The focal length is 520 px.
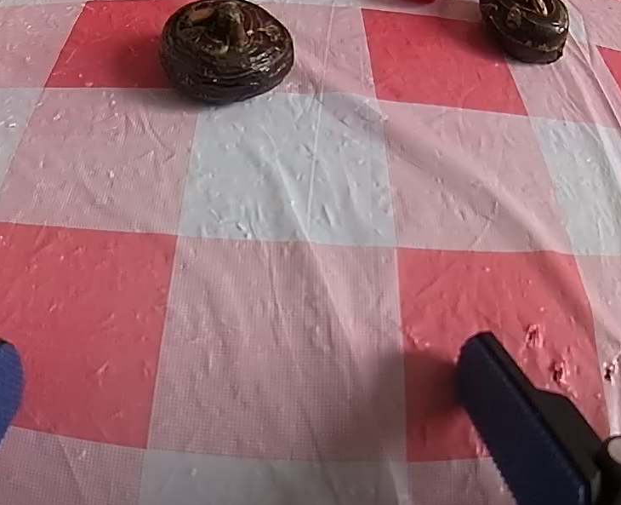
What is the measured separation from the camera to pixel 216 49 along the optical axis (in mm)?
143

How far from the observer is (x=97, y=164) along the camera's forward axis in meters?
0.14

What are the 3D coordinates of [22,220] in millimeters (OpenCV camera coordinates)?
(-79, -8, 128)

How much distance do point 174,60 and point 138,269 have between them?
0.07 metres

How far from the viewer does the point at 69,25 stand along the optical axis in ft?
0.57

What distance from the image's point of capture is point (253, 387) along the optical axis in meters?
0.11

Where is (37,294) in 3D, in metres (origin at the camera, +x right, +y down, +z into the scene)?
(-0.068, 0.012, 0.118)

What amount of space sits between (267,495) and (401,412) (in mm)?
35

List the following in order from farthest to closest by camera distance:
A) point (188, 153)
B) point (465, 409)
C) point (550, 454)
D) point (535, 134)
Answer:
point (535, 134) → point (188, 153) → point (465, 409) → point (550, 454)

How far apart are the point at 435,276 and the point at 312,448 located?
0.05 meters

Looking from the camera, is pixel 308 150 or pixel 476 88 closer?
pixel 308 150

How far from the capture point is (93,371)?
11.1 cm

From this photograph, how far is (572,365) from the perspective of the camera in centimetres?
12.4

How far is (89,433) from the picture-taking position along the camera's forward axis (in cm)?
10.4

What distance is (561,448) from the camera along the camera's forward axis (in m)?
0.07

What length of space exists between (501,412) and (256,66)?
11.4 cm

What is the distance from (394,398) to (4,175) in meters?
0.12

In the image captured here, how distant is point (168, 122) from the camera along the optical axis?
0.15m

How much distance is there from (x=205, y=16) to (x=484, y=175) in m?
0.10

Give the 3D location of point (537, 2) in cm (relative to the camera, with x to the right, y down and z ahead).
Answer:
(9.1, -9.3, 17.2)

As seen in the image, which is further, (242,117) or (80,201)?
(242,117)

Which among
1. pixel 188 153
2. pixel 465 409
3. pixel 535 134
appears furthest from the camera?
pixel 535 134

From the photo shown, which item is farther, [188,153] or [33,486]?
[188,153]
